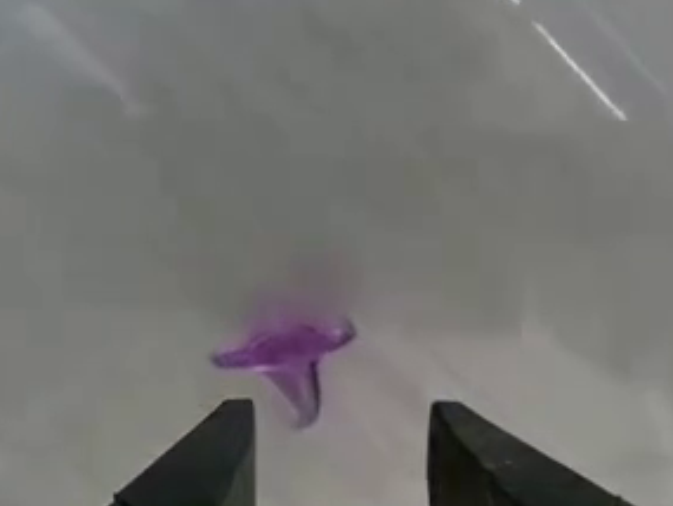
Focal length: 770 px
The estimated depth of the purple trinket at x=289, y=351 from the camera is 13 cm.
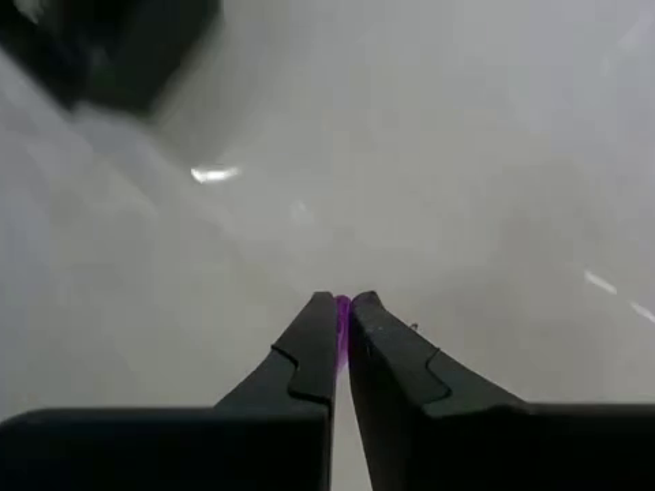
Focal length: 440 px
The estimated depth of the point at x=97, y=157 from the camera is 27 cm.
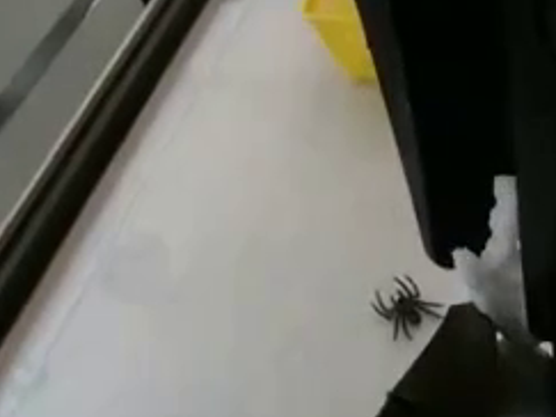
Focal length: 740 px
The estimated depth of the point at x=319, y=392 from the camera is 34 cm.
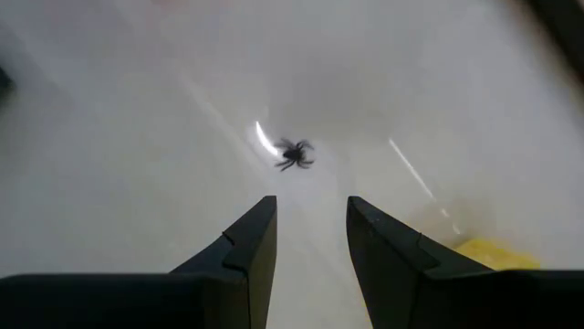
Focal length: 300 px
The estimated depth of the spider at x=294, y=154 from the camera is 25 cm.
